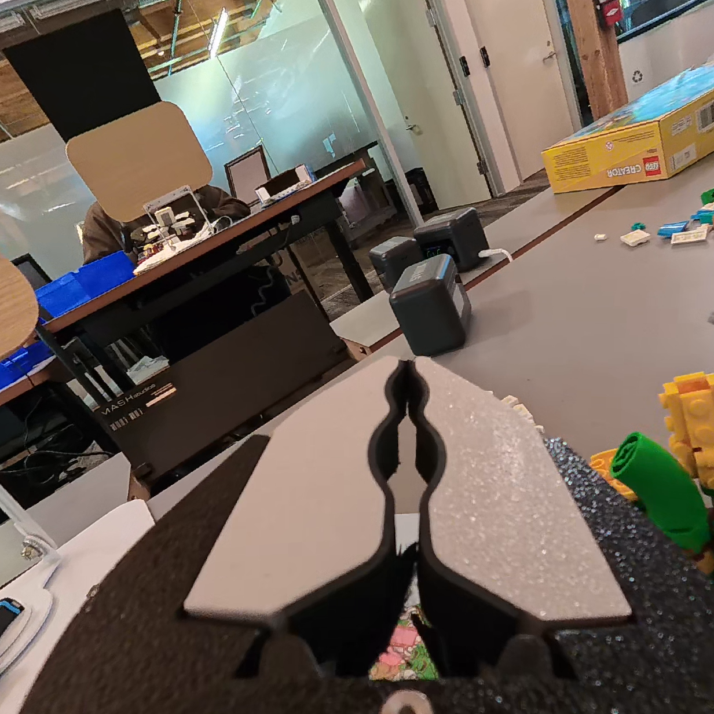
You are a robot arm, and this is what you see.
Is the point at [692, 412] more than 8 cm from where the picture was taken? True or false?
true
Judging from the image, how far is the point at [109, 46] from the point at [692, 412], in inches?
about 63.0 in
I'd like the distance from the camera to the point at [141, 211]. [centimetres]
about 152.6 cm
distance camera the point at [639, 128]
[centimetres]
about 49.3 cm
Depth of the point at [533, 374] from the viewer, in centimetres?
about 28.5 cm
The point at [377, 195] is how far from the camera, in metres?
about 4.361 m
